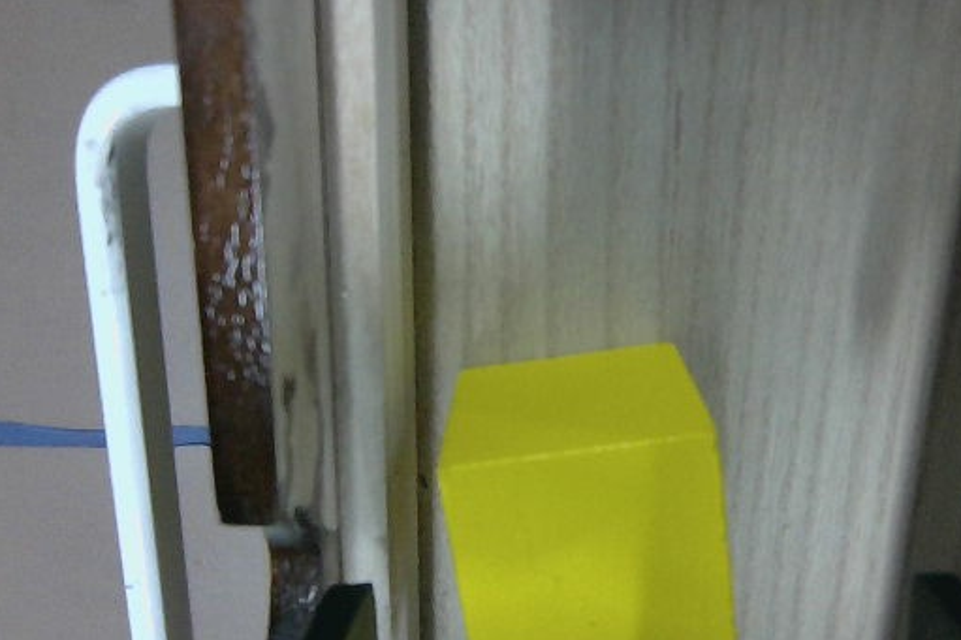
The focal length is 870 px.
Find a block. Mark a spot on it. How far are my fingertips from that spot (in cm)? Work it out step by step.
Where the fingertips would meet: pixel (636, 598), depth ≈ 16.0 cm
Block: pixel (578, 462), depth ≈ 15.0 cm
Forward = object depth − fingertip depth = 15.0 − 16.0 = -1.0 cm
Right of the fingertips ≈ -1.1 cm
Down from the fingertips ≈ -2.7 cm
Distance = √(forward² + right² + down²) = √((-1.0)² + (-1.1)² + (-2.7)²) = 3.1 cm
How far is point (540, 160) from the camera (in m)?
0.18
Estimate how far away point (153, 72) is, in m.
0.15
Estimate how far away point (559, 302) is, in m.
0.19
